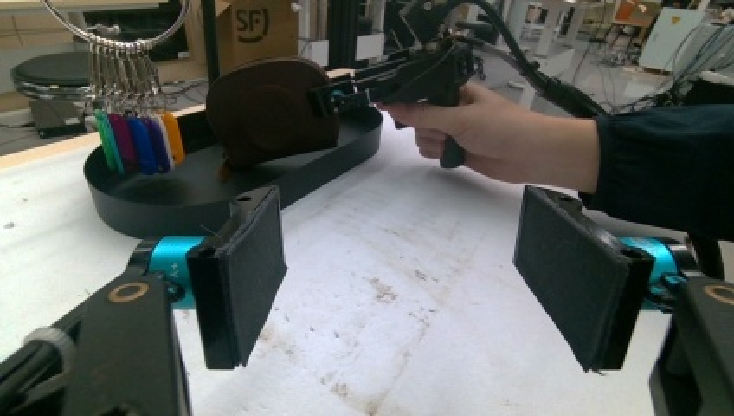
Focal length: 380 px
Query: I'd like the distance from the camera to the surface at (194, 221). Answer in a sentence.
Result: Its depth is about 25.1 cm.
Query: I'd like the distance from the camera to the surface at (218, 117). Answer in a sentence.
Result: Its depth is about 30.8 cm.
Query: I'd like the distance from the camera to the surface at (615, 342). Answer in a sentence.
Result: Its depth is about 7.3 cm.
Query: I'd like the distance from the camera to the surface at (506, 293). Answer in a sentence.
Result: Its depth is about 24.5 cm.
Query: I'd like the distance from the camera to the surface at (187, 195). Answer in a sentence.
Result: Its depth is about 30.6 cm.
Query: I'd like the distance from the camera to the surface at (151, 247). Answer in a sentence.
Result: Its depth is about 8.2 cm.
